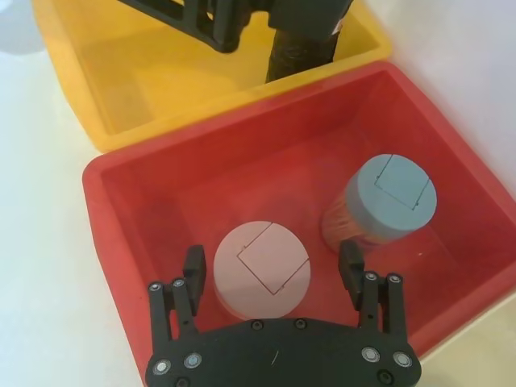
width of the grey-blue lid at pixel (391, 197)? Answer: Approximately 2 in.
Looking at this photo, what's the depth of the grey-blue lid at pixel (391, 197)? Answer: About 7 in.
